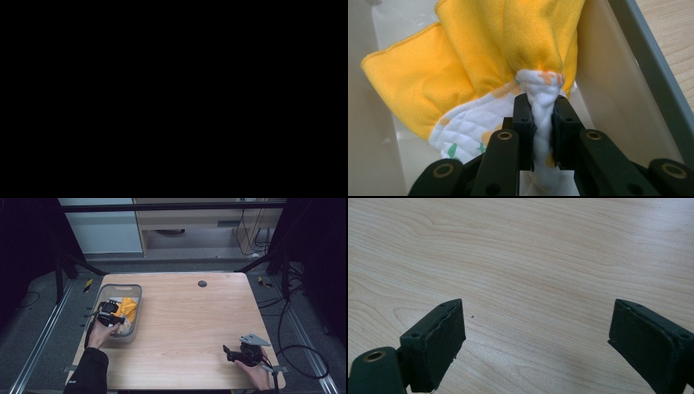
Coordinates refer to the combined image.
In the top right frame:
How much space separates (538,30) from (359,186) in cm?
14.4

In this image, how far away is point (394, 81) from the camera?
0.131m

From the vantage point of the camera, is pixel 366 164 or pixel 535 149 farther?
pixel 366 164

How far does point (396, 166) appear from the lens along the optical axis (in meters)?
0.147

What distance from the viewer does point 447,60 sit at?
13.4cm

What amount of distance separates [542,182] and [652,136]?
7.1 cm

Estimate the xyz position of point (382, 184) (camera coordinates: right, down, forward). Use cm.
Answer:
(-10.2, 6.3, 12.9)

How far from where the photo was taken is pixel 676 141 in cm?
8.9

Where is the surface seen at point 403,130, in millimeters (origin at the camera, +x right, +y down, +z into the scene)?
(-107, 29, 161)

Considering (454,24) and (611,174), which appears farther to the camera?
(454,24)

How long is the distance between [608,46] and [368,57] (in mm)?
173

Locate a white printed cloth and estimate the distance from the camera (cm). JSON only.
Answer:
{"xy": [466, 131], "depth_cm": 10.9}

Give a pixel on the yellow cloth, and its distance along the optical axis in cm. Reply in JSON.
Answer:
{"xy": [471, 53], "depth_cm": 12.0}

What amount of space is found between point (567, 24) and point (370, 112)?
0.159 metres

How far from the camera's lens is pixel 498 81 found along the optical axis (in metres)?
0.103

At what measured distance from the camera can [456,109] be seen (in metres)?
0.124

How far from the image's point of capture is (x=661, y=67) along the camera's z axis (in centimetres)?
8.7

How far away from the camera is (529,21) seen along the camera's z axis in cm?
7.4

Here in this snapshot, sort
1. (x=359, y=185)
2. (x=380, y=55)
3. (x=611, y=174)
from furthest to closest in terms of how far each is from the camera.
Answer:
(x=380, y=55) > (x=359, y=185) > (x=611, y=174)
